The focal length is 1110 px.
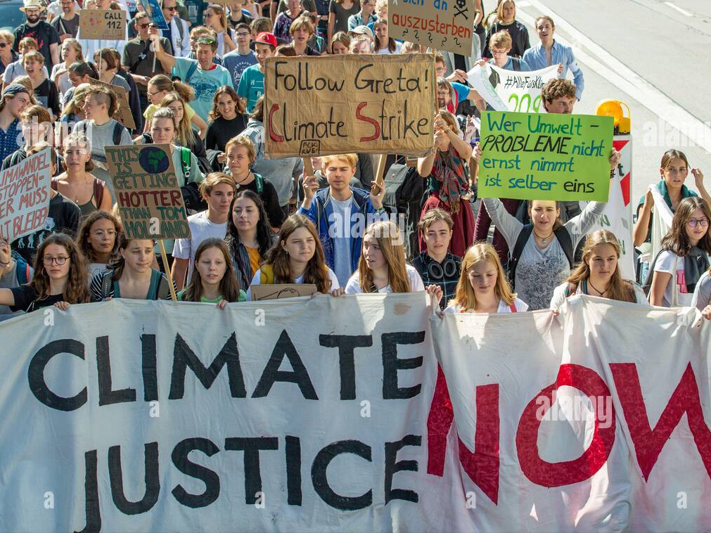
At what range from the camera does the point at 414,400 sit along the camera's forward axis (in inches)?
220

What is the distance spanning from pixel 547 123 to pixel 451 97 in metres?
3.60

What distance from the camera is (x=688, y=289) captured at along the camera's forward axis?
6657mm

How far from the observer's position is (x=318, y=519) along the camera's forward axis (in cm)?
547

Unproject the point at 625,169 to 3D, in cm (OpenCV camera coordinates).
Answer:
(211, -76, 862)

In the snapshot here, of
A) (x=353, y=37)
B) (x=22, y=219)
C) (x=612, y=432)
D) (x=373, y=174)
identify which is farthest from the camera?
(x=353, y=37)

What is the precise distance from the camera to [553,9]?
24.1 meters

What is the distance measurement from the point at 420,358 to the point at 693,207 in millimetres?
2185

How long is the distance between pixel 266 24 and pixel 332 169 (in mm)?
5712

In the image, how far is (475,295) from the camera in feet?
19.4

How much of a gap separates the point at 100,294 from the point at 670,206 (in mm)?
3973

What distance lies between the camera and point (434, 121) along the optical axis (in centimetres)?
758

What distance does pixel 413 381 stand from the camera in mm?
5611

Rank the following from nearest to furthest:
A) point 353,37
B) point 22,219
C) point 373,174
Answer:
point 22,219 < point 373,174 < point 353,37

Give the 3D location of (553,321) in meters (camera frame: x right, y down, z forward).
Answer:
(1.00, 0.28, 5.57)

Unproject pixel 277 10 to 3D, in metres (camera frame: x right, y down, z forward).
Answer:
(-1.22, -4.01, 17.35)

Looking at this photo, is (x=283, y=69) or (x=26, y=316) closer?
(x=26, y=316)

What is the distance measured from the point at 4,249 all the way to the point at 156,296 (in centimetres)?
92

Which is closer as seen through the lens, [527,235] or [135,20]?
[527,235]

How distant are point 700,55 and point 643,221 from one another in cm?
1268

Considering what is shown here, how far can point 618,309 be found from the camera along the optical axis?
5520 millimetres

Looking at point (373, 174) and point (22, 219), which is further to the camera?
point (373, 174)

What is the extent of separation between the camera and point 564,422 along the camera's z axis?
17.9ft
